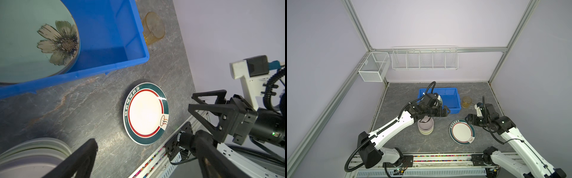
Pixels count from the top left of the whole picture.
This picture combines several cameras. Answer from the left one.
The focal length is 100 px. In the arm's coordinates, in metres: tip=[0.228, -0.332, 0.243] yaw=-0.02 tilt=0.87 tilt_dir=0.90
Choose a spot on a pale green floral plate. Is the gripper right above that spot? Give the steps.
Pale green floral plate: pixel (30, 40)
Where the gripper would land: (94, 121)
Error right in the picture ≈ -0.135 m
Error up in the picture ≈ 0.158 m
Picture right, in the arm's axes = (cos(yaw), sin(yaw)) = (cos(-0.02), sin(-0.02)) = (1.000, -0.020)
Picture up, in the arm's axes = (-sin(yaw), cos(yaw)) = (0.020, 1.000)
Move = error right × picture right + error up × picture up = -0.135 × (1.000, -0.020) + 0.158 × (0.020, 1.000) = (-0.132, 0.161) m
New position = tip + move = (0.228, -0.332) + (-0.132, 0.161) = (0.096, -0.171) m
Distance to move = √((-0.132)² + 0.161²) = 0.208 m
Lined up (within 0.02 m)? 0.208 ≥ 0.02, so no
